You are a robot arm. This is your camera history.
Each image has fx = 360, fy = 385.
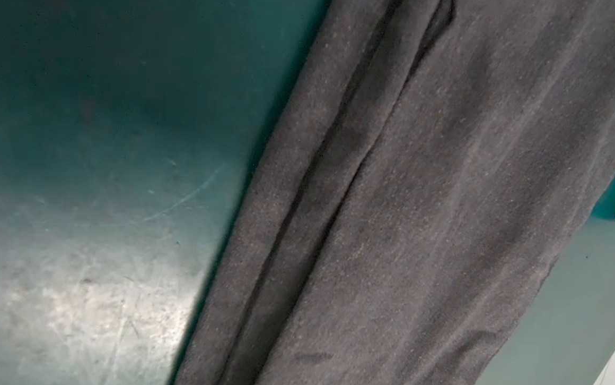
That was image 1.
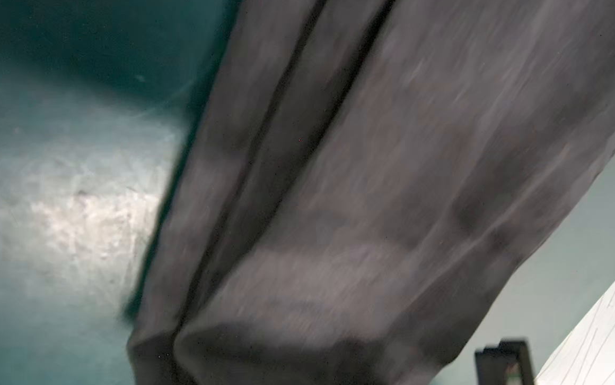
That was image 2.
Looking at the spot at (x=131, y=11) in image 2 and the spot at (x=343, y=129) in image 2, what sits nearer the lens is the spot at (x=131, y=11) in image 2.
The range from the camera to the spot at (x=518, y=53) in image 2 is 0.123 metres.
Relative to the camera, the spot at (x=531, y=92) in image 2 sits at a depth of 0.149 metres.
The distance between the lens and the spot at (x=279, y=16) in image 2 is 0.100 metres.
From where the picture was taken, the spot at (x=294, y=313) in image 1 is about 0.127 metres away.
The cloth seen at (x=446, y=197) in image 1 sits 0.127 metres from the camera.
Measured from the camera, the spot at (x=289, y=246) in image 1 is 0.131 metres away.
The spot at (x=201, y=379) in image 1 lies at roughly 0.140 metres from the camera.
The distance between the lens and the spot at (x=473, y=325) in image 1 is 0.188 metres.
